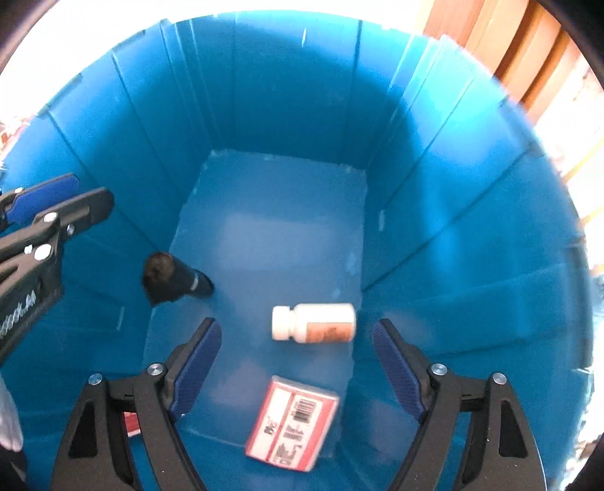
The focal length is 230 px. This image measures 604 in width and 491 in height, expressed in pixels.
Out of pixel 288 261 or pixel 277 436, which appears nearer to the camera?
pixel 277 436

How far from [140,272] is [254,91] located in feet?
1.029

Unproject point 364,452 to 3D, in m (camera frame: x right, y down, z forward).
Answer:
(0.073, 0.212, 0.181)

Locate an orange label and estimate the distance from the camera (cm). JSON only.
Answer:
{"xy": [313, 327], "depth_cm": 26.6}

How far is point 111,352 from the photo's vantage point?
0.215m

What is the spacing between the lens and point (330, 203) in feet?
1.244

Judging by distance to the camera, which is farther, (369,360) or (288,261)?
(288,261)

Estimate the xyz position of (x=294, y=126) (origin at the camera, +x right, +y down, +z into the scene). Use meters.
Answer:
(-0.006, -0.214, 0.335)

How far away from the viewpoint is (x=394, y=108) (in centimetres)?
26.3

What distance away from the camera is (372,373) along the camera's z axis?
0.234m

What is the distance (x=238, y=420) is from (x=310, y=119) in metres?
0.457

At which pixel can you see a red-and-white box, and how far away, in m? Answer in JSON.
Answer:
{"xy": [293, 425], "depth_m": 0.218}

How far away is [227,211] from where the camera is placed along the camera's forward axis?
1.200 ft

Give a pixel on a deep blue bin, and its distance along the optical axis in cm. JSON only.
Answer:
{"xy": [283, 94], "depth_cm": 28.2}

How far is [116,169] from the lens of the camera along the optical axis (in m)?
0.198

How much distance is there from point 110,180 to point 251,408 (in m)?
0.339

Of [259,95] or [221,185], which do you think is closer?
[259,95]

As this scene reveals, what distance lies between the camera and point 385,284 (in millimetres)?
249

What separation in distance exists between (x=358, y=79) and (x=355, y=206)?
210 mm

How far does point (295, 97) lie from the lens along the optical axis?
285 millimetres

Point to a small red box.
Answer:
(130, 423)
